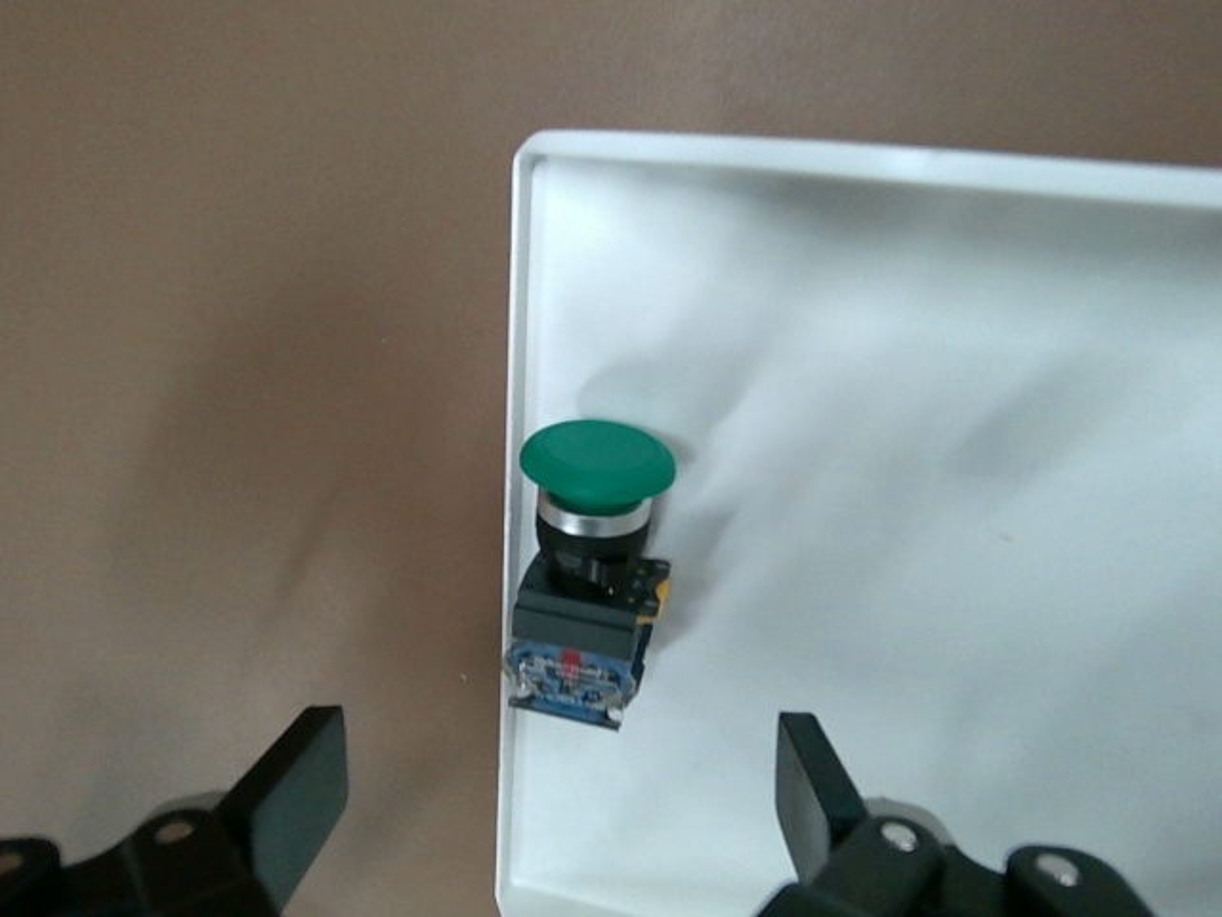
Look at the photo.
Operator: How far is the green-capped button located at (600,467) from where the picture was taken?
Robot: I'd say 0.177 metres.
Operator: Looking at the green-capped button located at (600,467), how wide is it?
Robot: About 0.038 metres.
